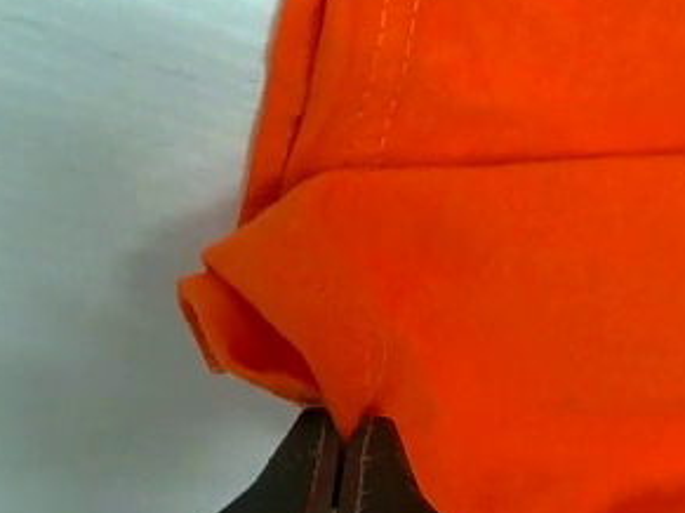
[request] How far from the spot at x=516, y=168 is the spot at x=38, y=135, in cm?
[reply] In the real scene, the spot at x=38, y=135 and the spot at x=516, y=168 are separated by 9.0 centimeters, point to point.
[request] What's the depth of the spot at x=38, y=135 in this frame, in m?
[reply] The distance from the camera to the spot at x=38, y=135 is 0.171 meters.
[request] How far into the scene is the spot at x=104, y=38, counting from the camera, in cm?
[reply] The camera sees the spot at x=104, y=38 at a depth of 16.6 centimeters.
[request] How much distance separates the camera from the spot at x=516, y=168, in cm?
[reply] The spot at x=516, y=168 sits 18.4 centimeters from the camera.
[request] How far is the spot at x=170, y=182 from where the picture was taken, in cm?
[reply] The camera is separated from the spot at x=170, y=182 by 17.8 centimeters.
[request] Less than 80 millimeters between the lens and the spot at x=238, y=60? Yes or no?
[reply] No.
